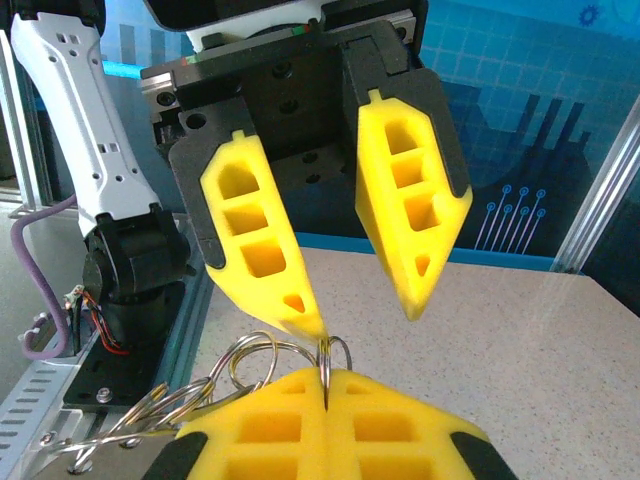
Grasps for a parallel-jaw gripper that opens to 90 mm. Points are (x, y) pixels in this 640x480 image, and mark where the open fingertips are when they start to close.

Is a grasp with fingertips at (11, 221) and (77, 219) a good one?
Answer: No

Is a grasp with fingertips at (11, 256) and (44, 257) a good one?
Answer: Yes

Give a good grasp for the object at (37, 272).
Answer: [[4, 246], [66, 244]]

